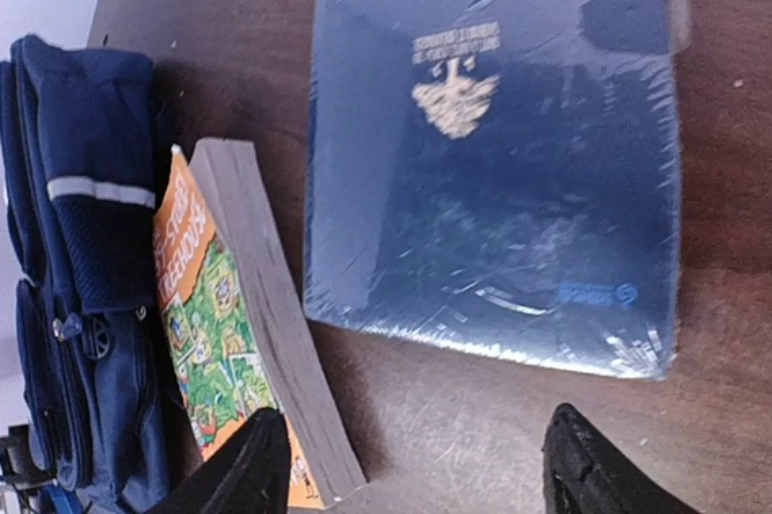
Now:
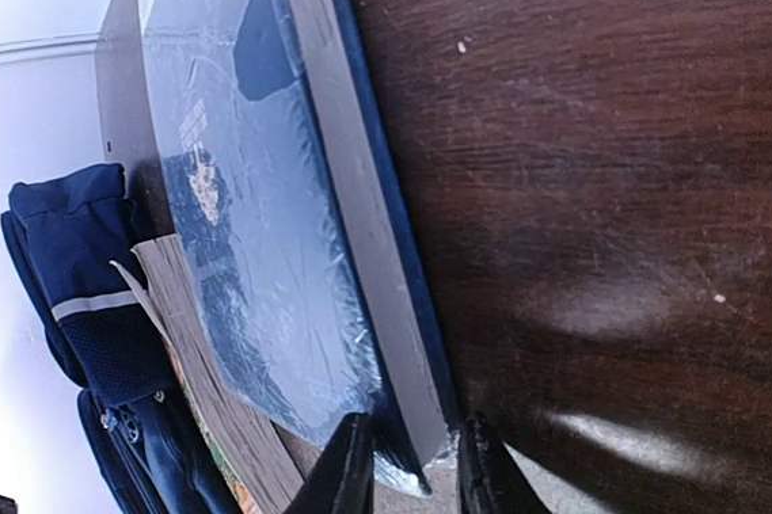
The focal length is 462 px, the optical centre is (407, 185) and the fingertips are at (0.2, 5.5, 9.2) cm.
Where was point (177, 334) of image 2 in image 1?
[236, 244]
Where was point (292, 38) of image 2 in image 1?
[669, 25]
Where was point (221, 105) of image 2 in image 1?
[538, 39]
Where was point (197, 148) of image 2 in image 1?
[457, 64]
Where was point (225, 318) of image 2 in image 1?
[407, 232]
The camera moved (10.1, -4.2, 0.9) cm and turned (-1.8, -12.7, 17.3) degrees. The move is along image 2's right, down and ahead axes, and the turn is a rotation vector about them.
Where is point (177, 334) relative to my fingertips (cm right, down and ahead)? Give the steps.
Same point in image 1: (236, 244)
Lens distortion: too large to triangulate
Estimated depth ≈ 22.0 cm
Right of the camera ≈ -12.5 cm
Down from the camera ≈ 8.1 cm
Offset = (right, down, depth) - fingertips = (-12.5, 8.1, 22.0) - (0.2, 5.5, 9.2) = (-12.7, 2.6, 12.8) cm
Between the fingers? no
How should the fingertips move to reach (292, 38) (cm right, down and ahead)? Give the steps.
Same point in image 1: (669, 25)
Lens distortion: too large to triangulate
Estimated depth ≈ 8.5 cm
Right of the camera ≈ -2.2 cm
Down from the camera ≈ -2.9 cm
Offset = (right, down, depth) - fingertips = (-2.2, -2.9, 8.5) - (0.2, 5.5, 9.2) = (-2.4, -8.4, -0.7) cm
Between the fingers? no
